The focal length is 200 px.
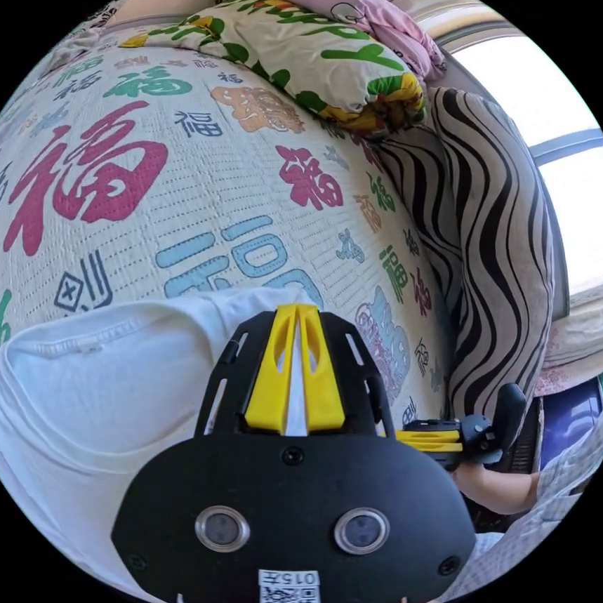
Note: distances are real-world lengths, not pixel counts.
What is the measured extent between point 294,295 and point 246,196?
0.12 meters

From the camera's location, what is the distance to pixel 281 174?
0.24 m

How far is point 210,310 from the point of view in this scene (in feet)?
0.49

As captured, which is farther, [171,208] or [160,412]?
[171,208]

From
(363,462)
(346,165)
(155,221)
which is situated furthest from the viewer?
(346,165)

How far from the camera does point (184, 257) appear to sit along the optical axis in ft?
0.50

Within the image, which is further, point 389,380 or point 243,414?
point 389,380

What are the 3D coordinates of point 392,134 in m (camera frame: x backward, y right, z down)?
(-0.441, 0.284, -0.518)

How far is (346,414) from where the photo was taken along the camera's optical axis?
0.06 meters

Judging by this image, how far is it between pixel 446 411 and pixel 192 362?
63.6 cm

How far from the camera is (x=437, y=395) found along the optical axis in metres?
0.40

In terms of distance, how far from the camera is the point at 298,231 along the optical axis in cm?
23.3

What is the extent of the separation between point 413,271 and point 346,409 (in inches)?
17.87

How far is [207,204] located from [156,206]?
0.170 ft

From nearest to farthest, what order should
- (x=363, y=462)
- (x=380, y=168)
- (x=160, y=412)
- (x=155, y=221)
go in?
1. (x=363, y=462)
2. (x=160, y=412)
3. (x=155, y=221)
4. (x=380, y=168)

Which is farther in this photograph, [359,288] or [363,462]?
[359,288]

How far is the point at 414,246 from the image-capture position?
0.47 m

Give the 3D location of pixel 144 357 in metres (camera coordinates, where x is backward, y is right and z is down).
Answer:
(-0.118, -0.121, 0.043)

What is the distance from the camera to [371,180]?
405 millimetres

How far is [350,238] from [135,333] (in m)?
0.30

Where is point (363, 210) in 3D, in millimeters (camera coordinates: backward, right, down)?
(-342, 120, -174)

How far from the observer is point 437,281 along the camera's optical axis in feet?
1.73

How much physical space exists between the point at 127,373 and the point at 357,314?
26.3 cm
